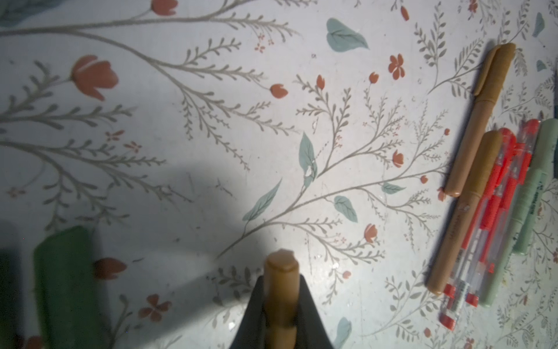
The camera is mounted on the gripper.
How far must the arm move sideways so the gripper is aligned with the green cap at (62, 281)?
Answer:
It's 0.08 metres left.
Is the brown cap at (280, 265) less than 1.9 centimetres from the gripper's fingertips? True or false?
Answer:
False.
